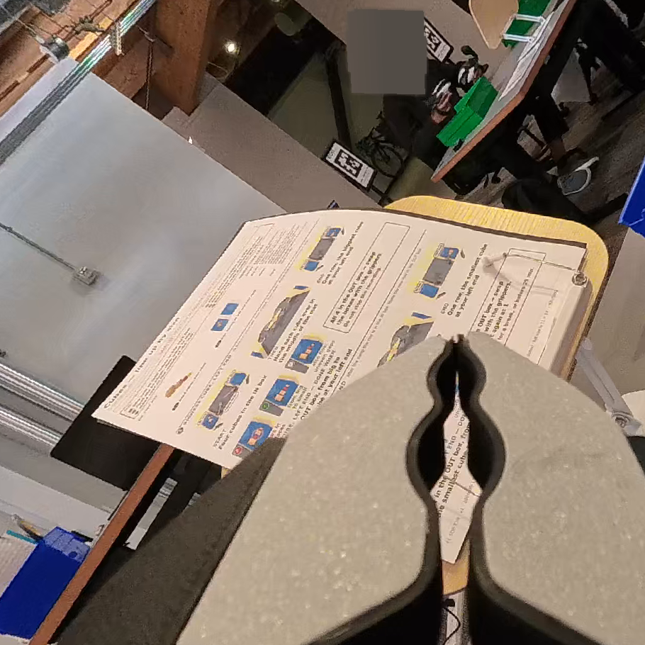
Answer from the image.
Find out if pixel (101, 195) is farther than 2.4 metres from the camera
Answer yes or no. yes
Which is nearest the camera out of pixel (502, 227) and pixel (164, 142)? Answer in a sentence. Pixel (502, 227) is in front.
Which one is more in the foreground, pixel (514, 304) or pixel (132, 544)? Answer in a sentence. The closer one is pixel (514, 304).
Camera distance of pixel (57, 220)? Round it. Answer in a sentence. It's 4.7 metres away.
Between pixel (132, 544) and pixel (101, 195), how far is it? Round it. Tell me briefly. approx 3.5 metres
